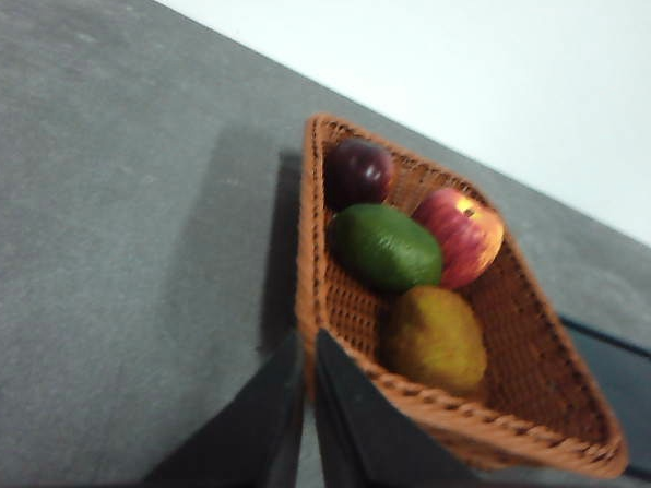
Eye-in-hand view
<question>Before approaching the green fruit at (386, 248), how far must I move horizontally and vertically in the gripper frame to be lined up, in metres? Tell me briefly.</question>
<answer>Move 0.049 m right and 0.057 m down.</answer>
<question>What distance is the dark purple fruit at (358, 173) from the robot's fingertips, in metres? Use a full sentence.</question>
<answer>The Euclidean distance from the gripper fingertips to the dark purple fruit at (358, 173) is 0.277 m.</answer>
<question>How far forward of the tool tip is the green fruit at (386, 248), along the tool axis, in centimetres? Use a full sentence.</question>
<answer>Measured along the approach axis, the fingertips are short of the green fruit at (386, 248) by 19.6 cm.</answer>
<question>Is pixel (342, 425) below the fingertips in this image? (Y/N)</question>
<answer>Y.</answer>
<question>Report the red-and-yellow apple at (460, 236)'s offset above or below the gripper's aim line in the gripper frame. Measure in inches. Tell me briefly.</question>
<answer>Shift 2.4 in down.</answer>
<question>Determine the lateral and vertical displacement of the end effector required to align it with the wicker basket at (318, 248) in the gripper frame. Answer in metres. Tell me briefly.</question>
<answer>Move the gripper 0.004 m right and 0.035 m down.</answer>
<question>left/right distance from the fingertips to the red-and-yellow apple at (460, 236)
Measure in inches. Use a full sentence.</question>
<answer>Taken left-right from the claw, the red-and-yellow apple at (460, 236) is located 4.3 in right.</answer>
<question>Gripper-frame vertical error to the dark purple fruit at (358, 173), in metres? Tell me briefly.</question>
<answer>You'd move 0.025 m down.</answer>
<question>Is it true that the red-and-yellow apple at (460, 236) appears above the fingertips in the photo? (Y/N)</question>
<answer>Y.</answer>
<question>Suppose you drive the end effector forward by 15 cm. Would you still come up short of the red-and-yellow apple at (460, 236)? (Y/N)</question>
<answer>Y</answer>
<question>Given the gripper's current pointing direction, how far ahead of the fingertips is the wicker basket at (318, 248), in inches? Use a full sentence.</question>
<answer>Ignoring sideways offset, the wicker basket at (318, 248) is ahead of the fingertips along the approach axis by 5.7 in.</answer>
